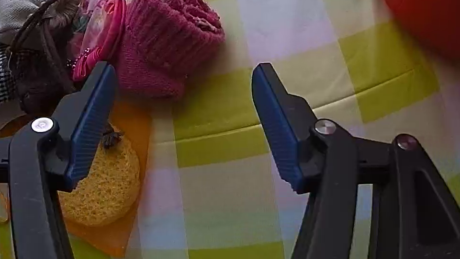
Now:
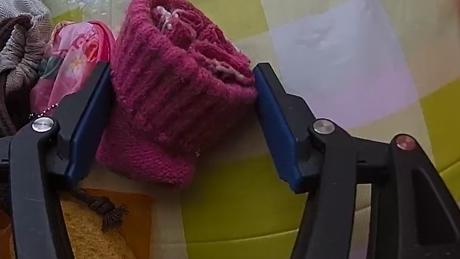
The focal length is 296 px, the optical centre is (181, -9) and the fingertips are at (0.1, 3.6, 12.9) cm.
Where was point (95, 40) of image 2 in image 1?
[112, 0]
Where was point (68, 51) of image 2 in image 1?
[94, 11]
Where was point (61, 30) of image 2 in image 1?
out of view
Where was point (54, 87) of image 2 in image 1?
[84, 38]
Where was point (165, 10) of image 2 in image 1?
out of view
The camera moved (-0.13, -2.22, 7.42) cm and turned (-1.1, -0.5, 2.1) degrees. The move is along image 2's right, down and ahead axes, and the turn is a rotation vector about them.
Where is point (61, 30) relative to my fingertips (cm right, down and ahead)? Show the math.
Same point in image 1: out of view, so can't triangulate
Depth ~ 15.0 cm
Right of the camera ~ -6.5 cm
Down from the camera ~ 2.1 cm
From the fingertips = (right, down, depth) - fingertips = (-6.5, 2.1, 15.0) - (0.1, 3.6, 12.9) = (-6.6, -1.5, 2.1) cm
Is that point where the fingertips would close? no
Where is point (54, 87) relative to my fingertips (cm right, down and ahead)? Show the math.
Same point in image 1: (84, 38)
Lens distortion: too large to triangulate
Depth ~ 13.0 cm
Right of the camera ~ -6.2 cm
Down from the camera ~ 4.7 cm
From the fingertips = (right, down, depth) - fingertips = (-6.2, 4.7, 13.0) - (0.1, 3.6, 12.9) = (-6.3, 1.1, 0.1) cm
Is that point where the fingertips would close? no
